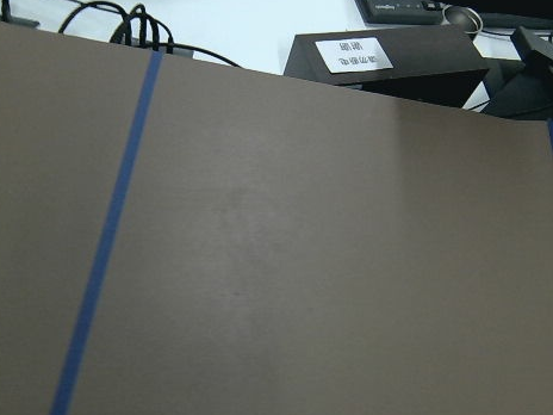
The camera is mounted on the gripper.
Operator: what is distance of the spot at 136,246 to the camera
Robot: 0.401 meters
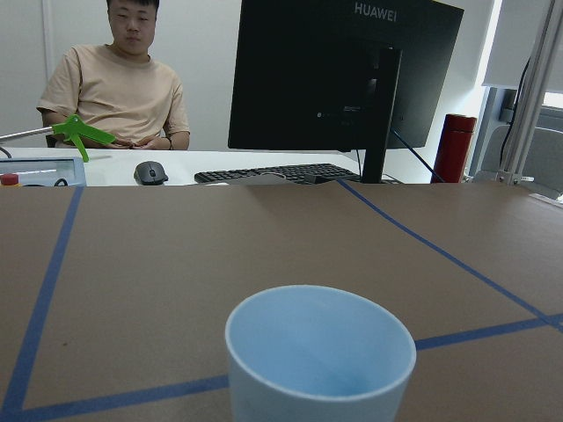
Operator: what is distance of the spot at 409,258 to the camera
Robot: 0.445 meters
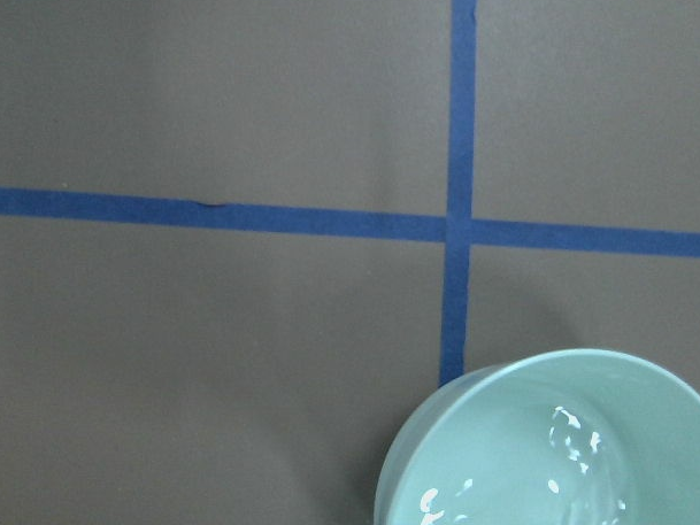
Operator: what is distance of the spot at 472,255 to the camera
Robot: 0.209 meters
